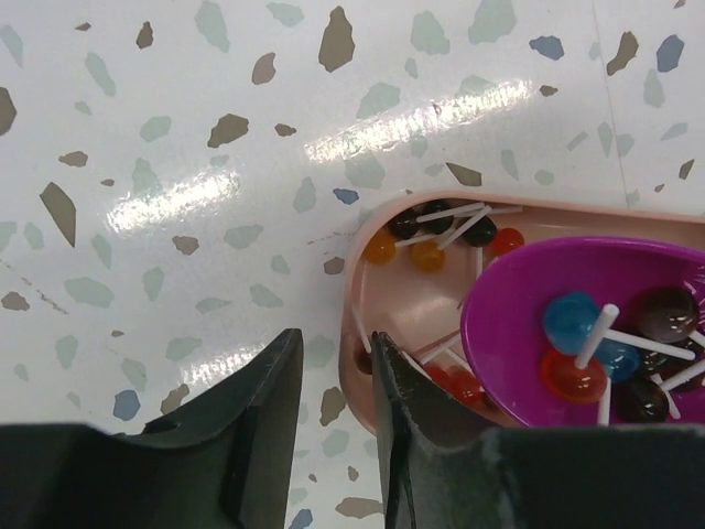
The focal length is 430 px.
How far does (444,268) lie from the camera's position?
19.3cm

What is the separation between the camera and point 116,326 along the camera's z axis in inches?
7.52

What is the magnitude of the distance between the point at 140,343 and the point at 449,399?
0.159m

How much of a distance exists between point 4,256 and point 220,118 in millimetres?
110

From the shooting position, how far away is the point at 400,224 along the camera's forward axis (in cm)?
18.0

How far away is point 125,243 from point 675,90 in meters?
0.255

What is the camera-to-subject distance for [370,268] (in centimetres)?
19.0

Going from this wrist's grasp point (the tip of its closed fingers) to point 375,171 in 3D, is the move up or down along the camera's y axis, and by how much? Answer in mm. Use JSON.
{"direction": "up", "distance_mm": 67}

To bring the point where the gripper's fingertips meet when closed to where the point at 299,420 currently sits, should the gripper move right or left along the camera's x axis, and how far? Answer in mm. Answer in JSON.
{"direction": "left", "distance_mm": 21}

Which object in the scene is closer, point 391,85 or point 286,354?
point 286,354

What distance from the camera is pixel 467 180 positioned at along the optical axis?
192 mm

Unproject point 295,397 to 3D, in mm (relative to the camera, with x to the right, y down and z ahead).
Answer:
(-20, 40, 133)

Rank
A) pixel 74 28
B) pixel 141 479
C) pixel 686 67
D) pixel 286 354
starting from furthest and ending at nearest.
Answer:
pixel 686 67 > pixel 74 28 > pixel 286 354 > pixel 141 479

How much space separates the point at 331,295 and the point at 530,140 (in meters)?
0.114

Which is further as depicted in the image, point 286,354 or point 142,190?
point 142,190

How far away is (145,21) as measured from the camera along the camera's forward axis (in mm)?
170

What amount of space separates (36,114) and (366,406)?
18.9 cm

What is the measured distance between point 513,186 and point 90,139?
18.3 centimetres

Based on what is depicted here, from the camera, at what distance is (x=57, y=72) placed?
0.170 metres

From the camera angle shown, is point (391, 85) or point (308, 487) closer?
point (391, 85)

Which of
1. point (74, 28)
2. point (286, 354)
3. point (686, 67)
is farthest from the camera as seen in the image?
point (686, 67)

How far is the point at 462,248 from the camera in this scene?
191 mm

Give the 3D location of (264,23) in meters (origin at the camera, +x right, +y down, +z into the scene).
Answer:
(-0.039, -0.100, 0.174)

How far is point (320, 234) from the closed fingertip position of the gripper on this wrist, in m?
0.059

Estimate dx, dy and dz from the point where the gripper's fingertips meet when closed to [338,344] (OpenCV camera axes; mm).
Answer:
(-2, 11, 53)

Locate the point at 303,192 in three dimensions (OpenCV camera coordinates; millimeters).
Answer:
(-24, -33, 187)

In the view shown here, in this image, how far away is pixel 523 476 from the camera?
3.1 cm
